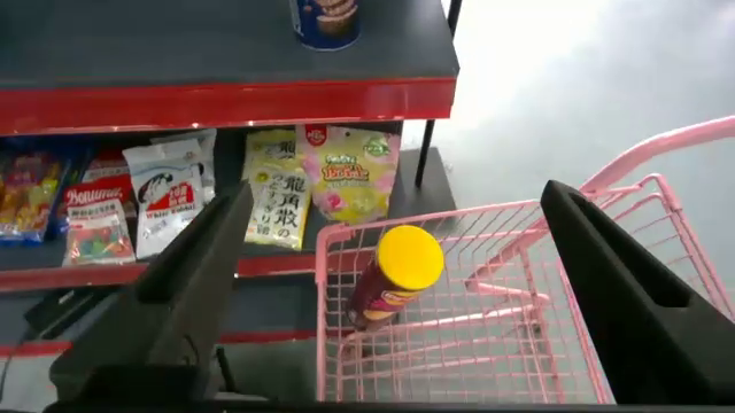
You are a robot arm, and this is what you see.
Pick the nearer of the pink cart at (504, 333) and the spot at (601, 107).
the pink cart at (504, 333)

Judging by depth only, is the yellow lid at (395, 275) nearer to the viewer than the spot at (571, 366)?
yes

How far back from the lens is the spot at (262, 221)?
around 0.699 m

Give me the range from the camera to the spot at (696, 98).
around 1.623 m

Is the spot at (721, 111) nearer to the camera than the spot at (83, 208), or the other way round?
the spot at (83, 208)

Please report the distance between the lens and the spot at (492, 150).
around 1.501 m

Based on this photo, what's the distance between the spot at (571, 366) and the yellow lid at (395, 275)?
around 0.974 m

